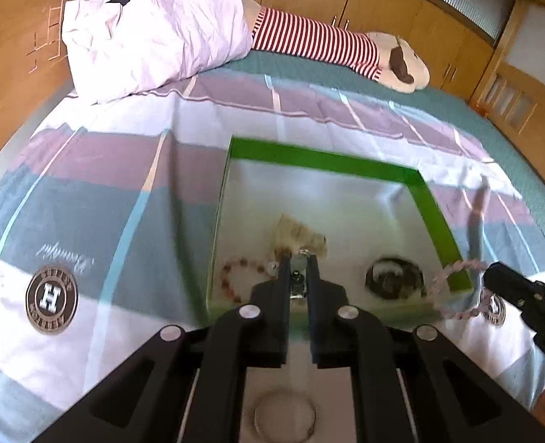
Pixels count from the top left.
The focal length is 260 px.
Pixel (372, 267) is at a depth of 11.1 in.
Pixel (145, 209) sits 11.5 in from the camera.
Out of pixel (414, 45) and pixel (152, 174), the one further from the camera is pixel (414, 45).
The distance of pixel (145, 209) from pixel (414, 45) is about 56.2 in.
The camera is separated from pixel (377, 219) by 14.0 in.
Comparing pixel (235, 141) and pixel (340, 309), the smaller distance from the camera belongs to pixel (340, 309).
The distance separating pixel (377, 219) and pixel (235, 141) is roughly 9.0 in.
